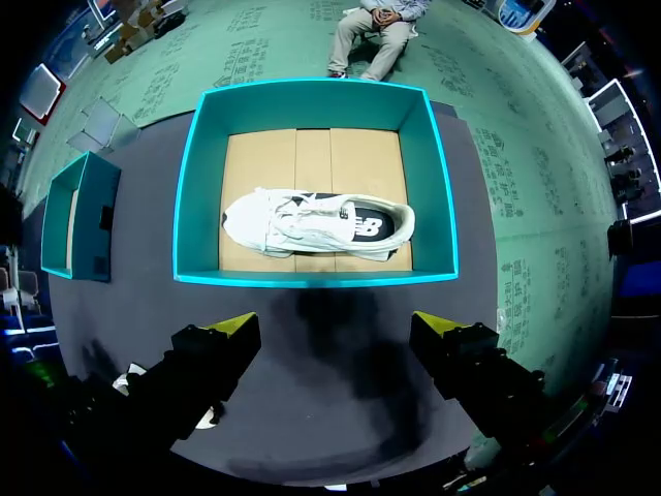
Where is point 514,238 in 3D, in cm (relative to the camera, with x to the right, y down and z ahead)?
(139.1, 0.0, 127.7)

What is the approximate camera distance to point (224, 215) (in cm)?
31.8

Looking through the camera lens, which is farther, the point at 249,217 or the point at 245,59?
the point at 245,59

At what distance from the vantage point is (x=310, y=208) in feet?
0.943

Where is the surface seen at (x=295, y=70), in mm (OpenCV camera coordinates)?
(-302, -1286, 1306)

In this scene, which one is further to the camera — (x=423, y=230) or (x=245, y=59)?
(x=245, y=59)

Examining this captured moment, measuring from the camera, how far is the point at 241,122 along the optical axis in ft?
1.146

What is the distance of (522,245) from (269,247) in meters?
1.864

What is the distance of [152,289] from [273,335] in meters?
0.290

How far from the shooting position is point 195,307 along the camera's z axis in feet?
1.138

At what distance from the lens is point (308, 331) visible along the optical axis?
36.0 centimetres

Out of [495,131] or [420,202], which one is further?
[495,131]

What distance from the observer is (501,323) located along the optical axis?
3.896 feet

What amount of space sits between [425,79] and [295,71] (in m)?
1.078

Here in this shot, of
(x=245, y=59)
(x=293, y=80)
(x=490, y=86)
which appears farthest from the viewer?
(x=490, y=86)

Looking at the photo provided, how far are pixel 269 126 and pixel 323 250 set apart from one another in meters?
0.272

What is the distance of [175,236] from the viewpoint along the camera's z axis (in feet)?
0.744

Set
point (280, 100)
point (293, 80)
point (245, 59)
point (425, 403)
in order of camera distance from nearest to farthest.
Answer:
point (293, 80) → point (280, 100) → point (425, 403) → point (245, 59)

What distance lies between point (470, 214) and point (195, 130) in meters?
0.543

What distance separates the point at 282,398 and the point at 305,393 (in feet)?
0.159

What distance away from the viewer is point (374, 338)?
1.205 ft

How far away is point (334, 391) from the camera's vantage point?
34.7cm

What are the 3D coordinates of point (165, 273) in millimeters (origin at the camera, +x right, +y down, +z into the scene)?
(-349, 72, 348)
